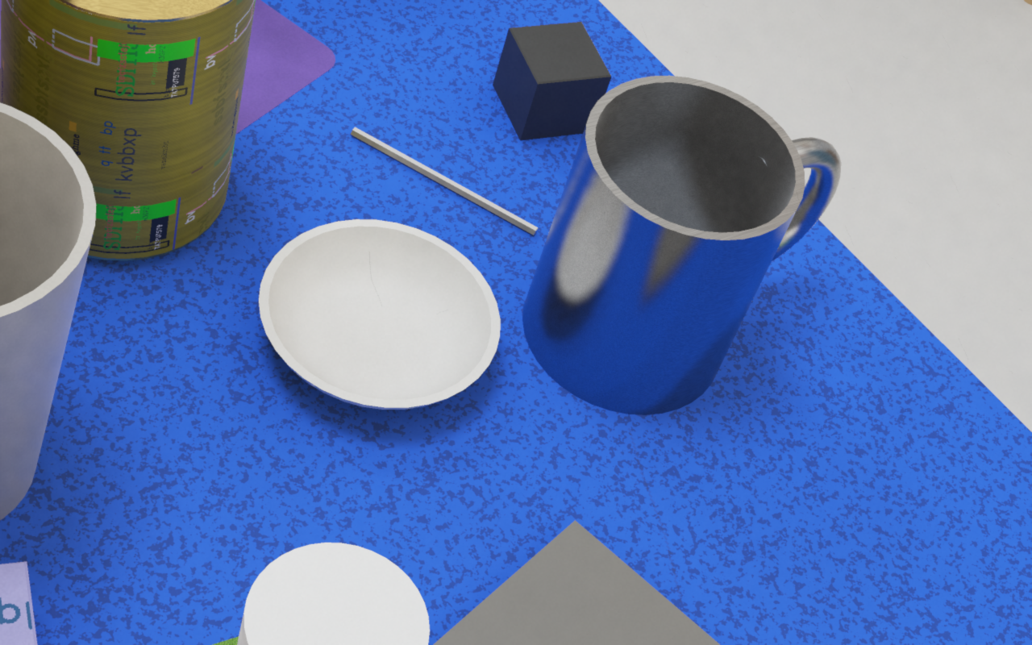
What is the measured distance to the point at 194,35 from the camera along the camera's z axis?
20.72 inches

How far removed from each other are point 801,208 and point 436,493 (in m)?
0.161

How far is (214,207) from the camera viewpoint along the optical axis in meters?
0.602

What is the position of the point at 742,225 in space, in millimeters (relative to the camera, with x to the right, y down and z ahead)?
(74, -32, 602)

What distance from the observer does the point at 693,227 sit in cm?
62.1

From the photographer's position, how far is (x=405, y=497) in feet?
1.839

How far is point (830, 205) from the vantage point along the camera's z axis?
1.791 meters

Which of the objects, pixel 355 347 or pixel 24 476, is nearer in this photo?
pixel 24 476

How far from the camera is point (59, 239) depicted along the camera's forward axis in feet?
1.597

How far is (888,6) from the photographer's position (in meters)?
2.018

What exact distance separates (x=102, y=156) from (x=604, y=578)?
19.6 cm

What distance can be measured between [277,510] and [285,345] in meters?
0.054

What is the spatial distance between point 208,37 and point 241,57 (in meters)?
0.027

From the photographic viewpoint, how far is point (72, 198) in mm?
473

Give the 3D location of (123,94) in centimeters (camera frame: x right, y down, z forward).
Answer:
(-11.3, -6.6, 53.4)

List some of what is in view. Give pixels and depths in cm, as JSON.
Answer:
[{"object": "block", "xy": [550, 79], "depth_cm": 65.3}, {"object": "mug", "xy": [653, 278], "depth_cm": 55.2}]

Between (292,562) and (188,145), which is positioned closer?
(292,562)

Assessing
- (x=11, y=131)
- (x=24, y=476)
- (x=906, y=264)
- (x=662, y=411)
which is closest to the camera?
(x=11, y=131)
